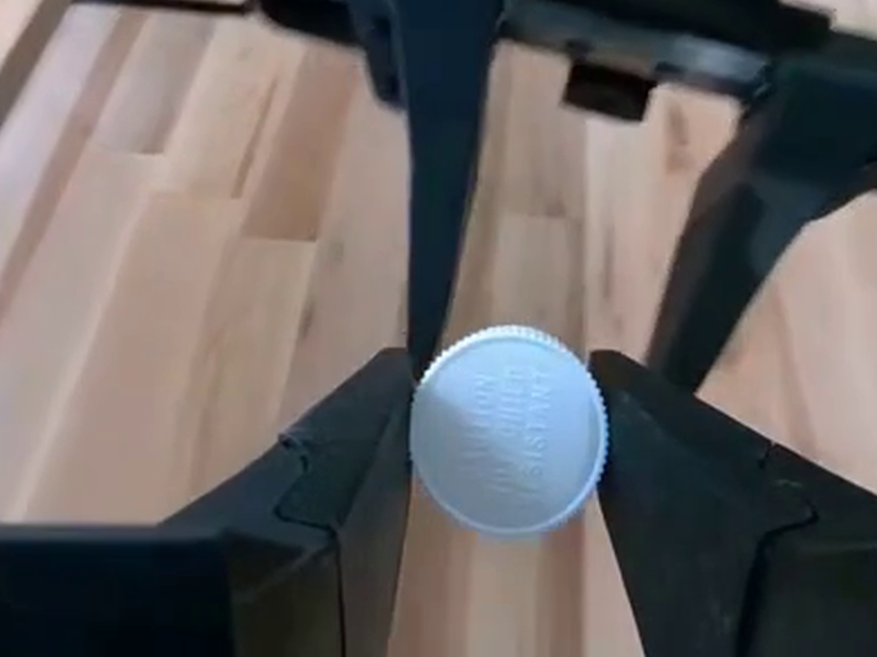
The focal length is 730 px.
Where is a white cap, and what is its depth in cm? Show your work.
Pixel: (510, 411)
Endpoints: (509, 328), (509, 534)
Size in the image = 534 - 328 = 206 px
Real size ≈ 2.6 cm
Depth = focal length × real size / size in the image = 730 × 2.6 / 206 = 9.2 cm
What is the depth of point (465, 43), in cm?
13.6
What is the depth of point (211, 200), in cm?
36.9
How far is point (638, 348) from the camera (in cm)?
33.5
